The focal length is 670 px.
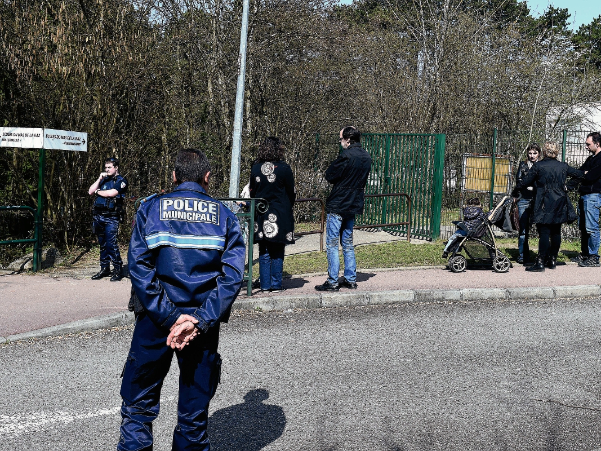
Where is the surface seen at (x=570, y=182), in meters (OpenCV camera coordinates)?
(4.26, -0.67, 10.48)

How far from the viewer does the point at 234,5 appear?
15128 millimetres

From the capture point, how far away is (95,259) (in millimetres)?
11489

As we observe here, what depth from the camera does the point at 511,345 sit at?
263 inches

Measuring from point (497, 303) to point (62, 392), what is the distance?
5619 millimetres

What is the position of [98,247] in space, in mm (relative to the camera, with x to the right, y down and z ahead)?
(-3746, 403, 12470)

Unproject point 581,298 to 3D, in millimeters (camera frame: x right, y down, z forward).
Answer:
(3842, 997, 9063)

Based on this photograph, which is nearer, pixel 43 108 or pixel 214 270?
pixel 214 270

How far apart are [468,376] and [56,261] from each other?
291 inches

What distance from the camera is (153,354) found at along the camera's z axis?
344cm

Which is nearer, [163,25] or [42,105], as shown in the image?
[42,105]

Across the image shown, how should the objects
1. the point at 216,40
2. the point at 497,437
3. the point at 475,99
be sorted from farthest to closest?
the point at 475,99, the point at 216,40, the point at 497,437

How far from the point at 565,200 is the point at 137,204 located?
6359 mm

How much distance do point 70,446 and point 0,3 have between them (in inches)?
365

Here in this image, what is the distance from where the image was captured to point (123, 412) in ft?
11.4

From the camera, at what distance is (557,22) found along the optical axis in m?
39.6

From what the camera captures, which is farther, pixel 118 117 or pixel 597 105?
pixel 597 105

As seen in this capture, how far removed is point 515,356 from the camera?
20.7ft

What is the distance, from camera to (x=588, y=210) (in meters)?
10.8

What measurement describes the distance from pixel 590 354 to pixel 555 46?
20379 millimetres

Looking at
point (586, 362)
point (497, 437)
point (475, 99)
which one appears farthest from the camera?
point (475, 99)

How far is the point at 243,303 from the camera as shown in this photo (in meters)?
7.88

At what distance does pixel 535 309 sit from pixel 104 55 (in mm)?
8624
